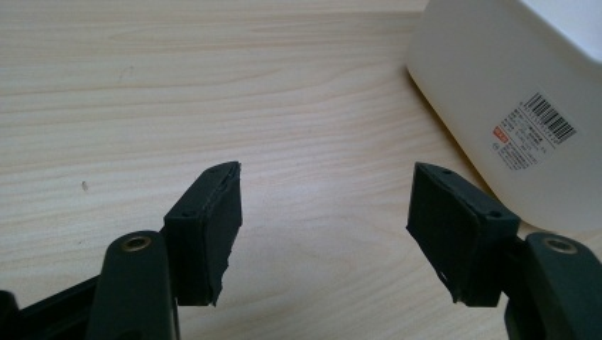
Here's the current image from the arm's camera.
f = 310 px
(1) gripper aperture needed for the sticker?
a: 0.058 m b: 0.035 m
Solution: b
